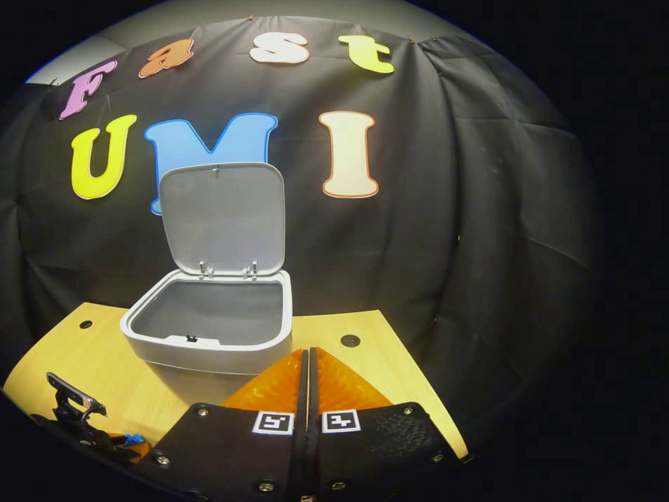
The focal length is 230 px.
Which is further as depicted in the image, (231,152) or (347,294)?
(347,294)

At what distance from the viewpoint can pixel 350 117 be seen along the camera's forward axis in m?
0.52

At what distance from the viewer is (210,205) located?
11.55 inches

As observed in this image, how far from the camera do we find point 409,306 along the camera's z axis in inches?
31.06

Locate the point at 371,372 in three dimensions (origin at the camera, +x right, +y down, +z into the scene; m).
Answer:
(0.100, 0.332, 0.470)

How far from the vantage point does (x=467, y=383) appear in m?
0.61

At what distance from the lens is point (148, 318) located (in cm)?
20.6

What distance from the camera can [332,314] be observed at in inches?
28.11

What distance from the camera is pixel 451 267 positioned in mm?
724

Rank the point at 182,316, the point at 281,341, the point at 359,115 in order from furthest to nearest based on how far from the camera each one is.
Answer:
1. the point at 359,115
2. the point at 182,316
3. the point at 281,341

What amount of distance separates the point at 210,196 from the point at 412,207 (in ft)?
1.87

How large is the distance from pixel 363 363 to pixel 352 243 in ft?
1.24

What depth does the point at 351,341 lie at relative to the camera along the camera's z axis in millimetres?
585

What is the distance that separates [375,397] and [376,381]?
0.46 m

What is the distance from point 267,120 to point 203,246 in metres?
0.41

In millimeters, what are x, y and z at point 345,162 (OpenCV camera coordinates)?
(34, -272, 565)

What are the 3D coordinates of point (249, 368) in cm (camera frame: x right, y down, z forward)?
(-8.2, 13.5, 18.5)

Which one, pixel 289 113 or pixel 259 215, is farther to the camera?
pixel 289 113

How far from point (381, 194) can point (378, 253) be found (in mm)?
200

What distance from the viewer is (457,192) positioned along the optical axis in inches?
25.58

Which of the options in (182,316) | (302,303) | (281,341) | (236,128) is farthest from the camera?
(302,303)

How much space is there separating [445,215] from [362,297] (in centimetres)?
42.2

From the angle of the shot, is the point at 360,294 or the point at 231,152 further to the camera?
the point at 360,294
